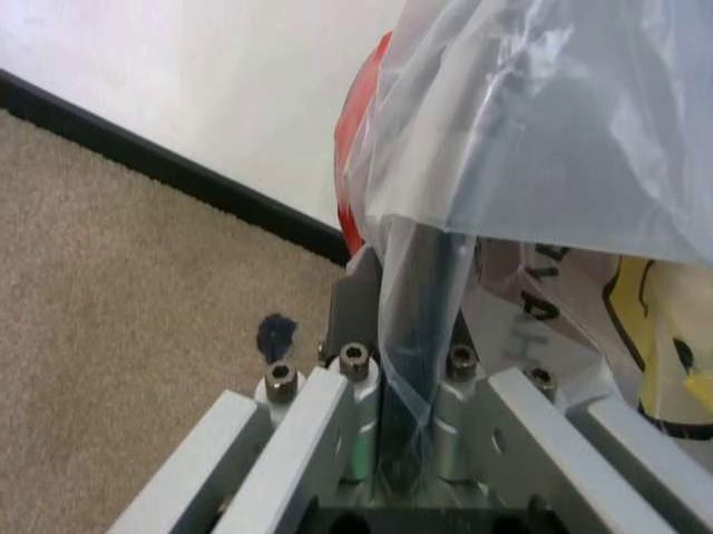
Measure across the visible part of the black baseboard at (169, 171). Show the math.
Physical span ≈ 4.5 cm
Edge pixels: (164, 184), (178, 155)
Apparent span = √((178 - 164)² + (184 - 155)²) = 32 px
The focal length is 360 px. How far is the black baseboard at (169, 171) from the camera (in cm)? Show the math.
Depth = focal length · physical span / apparent span = 360 · 4.5 / 32 = 50.6 cm
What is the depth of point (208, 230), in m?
0.532
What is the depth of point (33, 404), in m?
0.361
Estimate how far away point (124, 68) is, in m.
0.446
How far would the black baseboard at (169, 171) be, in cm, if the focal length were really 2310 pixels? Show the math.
Depth = focal length · physical span / apparent span = 2310 · 4.5 / 32 = 324.8 cm
